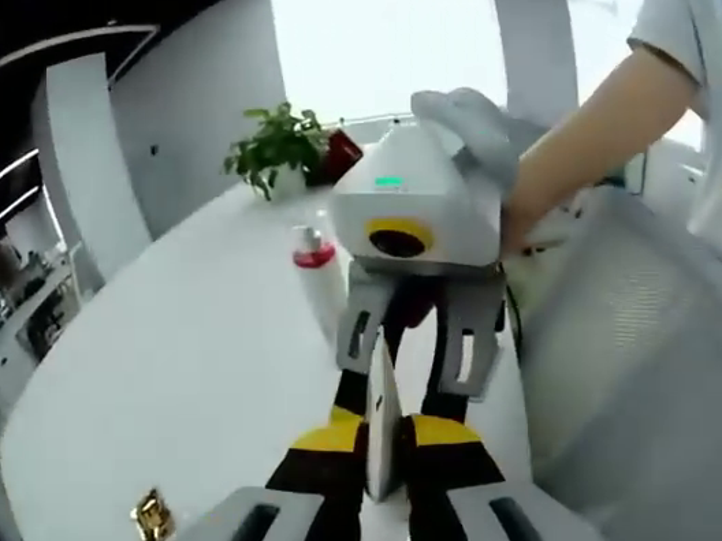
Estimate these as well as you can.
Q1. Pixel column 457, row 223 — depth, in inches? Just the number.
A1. 4.0

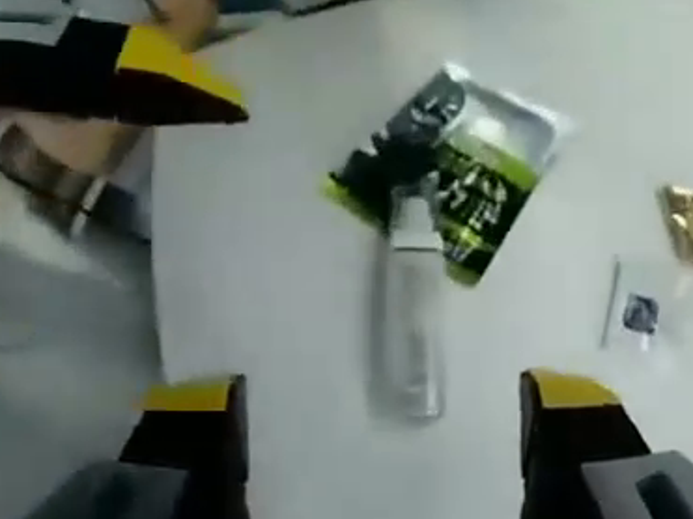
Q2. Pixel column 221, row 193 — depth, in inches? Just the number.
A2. 10.5

